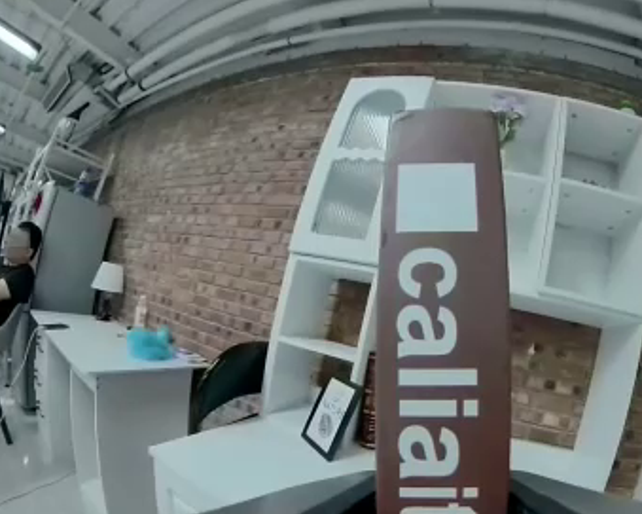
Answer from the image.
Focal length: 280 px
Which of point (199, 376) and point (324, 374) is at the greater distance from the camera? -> point (199, 376)
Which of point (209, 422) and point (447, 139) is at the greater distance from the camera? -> point (209, 422)
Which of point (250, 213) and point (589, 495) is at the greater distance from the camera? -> point (250, 213)
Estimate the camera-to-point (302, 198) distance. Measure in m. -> 1.4
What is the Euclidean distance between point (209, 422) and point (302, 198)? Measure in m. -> 1.2
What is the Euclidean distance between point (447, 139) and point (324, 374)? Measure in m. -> 1.1
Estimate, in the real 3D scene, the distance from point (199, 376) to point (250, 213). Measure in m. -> 0.8
